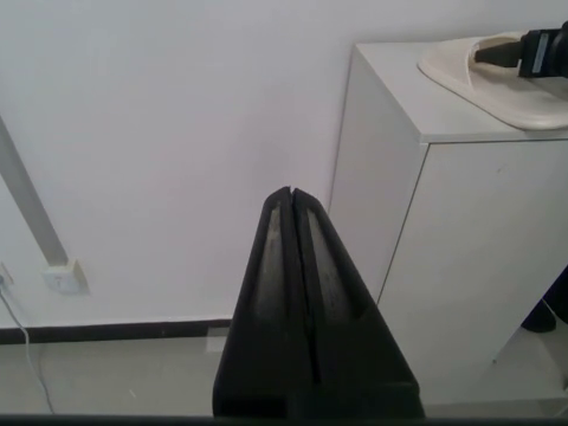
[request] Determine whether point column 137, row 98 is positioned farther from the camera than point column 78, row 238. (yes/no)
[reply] no
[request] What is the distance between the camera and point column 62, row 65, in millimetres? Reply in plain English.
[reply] About 497 millimeters from the camera.
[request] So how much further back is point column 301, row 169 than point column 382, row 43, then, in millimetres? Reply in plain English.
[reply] Point column 301, row 169 is 127 millimeters farther back.
